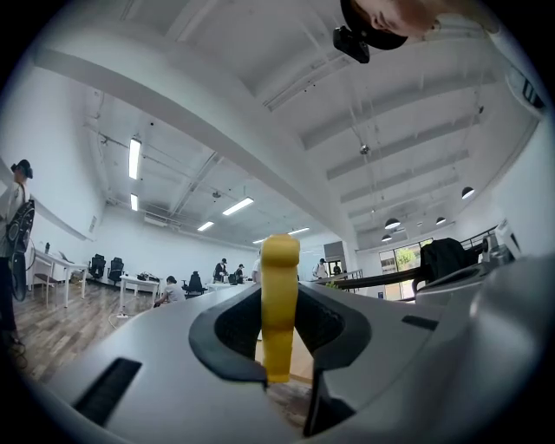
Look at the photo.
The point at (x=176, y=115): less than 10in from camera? no
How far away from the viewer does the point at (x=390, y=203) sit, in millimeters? approximately 4535mm
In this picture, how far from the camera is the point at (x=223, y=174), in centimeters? approximately 341.4cm
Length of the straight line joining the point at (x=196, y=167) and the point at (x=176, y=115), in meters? approximately 2.537m
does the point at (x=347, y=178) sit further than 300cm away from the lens yes
